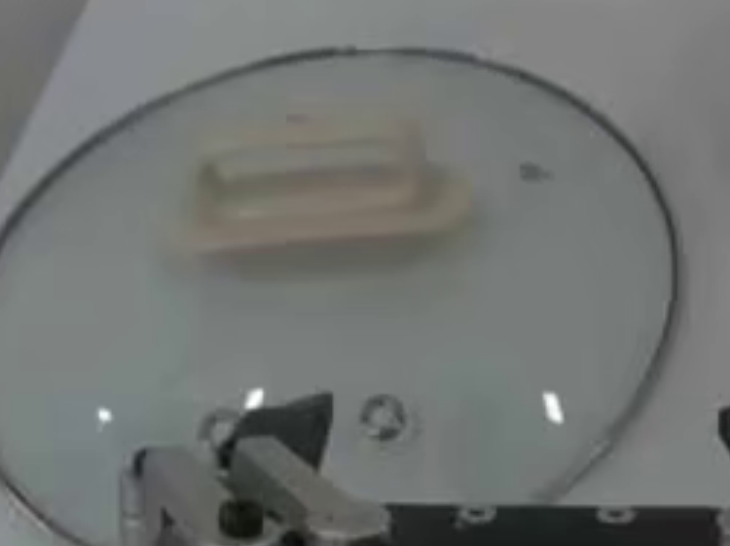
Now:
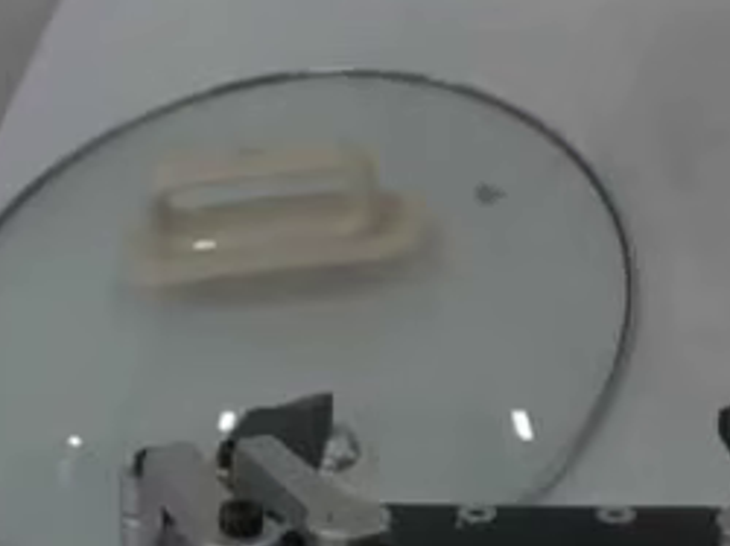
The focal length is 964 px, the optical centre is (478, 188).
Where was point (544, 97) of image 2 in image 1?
[588, 80]
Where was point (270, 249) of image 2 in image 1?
[315, 220]
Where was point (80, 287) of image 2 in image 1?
[122, 255]
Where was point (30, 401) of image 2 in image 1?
[73, 365]
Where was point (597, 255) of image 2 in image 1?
[642, 236]
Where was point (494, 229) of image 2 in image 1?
[538, 208]
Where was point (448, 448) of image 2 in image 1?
[492, 423]
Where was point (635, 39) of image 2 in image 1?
[679, 25]
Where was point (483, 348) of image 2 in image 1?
[527, 325]
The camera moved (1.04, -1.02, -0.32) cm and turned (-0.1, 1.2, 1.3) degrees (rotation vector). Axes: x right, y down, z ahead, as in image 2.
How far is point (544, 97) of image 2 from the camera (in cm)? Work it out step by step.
Same point in image 1: (588, 80)
Lens distortion: small
Without the rotation = (588, 80) rotated by (0.1, -1.2, -1.3) degrees = (565, 76)
Parallax in x = 565 - 544 = 21 px
Pixels from centre = 565 - 478 = 87 px
Depth = (focal length × move right - pixels from centre × move ahead) / parallax = (964 × 1.04 - 87 × (-0.32)) / 21 = (1002.56 - (-27.84)) / 21 = 1030.4 / 21 = 49.1 cm
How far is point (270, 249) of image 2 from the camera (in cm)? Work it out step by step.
Same point in image 1: (315, 220)
Lens distortion: small
Without the rotation = (315, 220) rotated by (0.1, -1.2, -1.3) degrees = (295, 222)
Parallax in y = 222 - 249 = -27 px
Pixels from centre = 222 - 188 = 34 px
Depth = (focal length × move down - pixels from centre × move ahead) / parallax = (964 × (-1.02) - 34 × (-0.32)) / (-27) = (-983.28 - (-10.88)) / (-27) = -972.4 / (-27) = 36.0 cm
